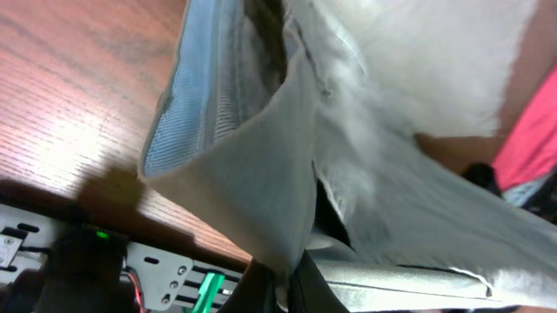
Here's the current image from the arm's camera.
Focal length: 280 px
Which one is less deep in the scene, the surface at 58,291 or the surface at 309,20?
surface at 58,291
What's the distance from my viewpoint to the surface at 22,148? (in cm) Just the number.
25.6
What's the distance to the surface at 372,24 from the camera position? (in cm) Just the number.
36.8
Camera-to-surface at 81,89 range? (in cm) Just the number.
26.4
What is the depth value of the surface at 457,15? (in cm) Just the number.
42.3
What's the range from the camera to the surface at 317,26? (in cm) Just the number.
33.7
